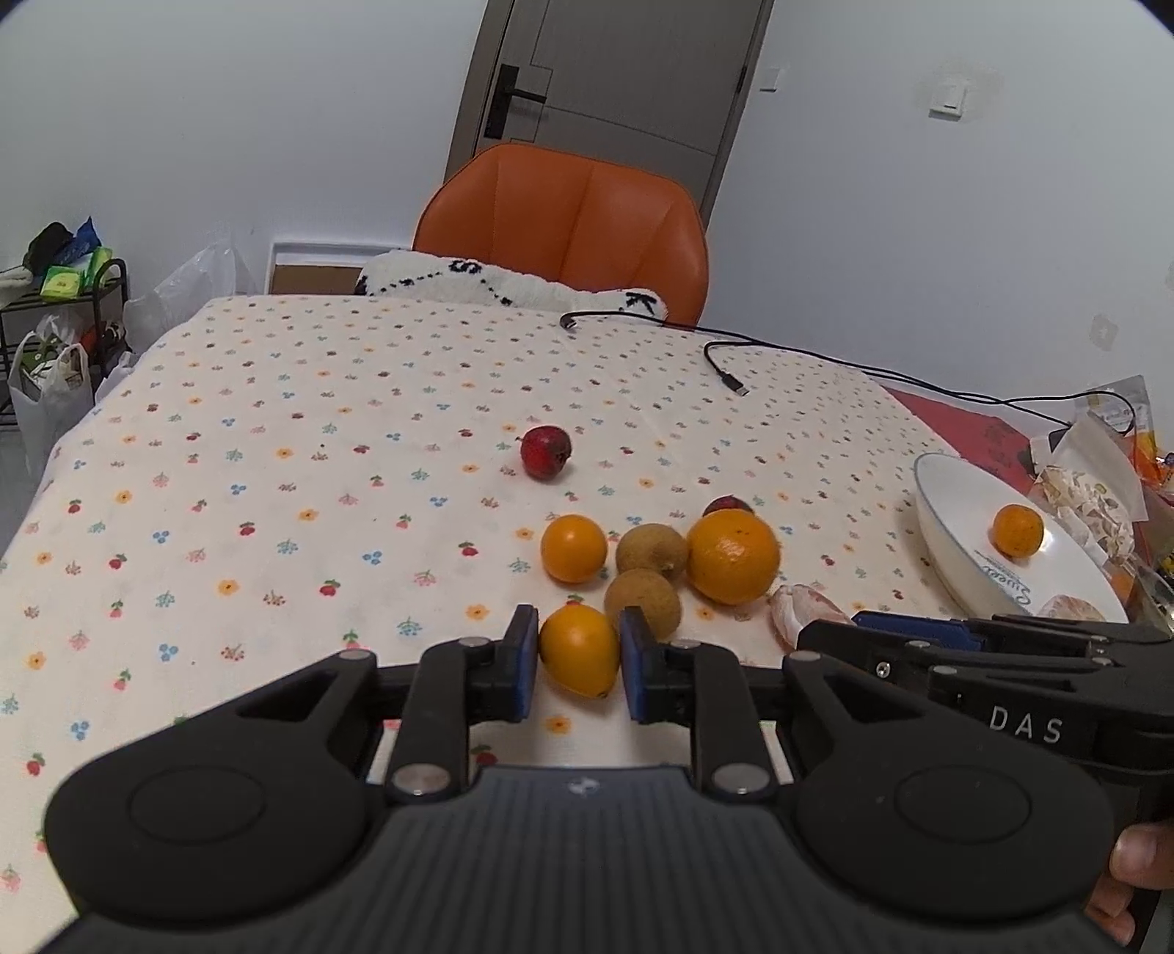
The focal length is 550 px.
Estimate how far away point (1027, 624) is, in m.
0.157
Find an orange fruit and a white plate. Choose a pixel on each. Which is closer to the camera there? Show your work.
Orange fruit: at (731, 568), depth ≈ 19.9 cm
White plate: at (960, 498), depth ≈ 33.3 cm
Compare the depths: 19.9 < 33.3
Closer to the camera: orange fruit
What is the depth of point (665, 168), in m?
1.538
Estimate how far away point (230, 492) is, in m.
0.195
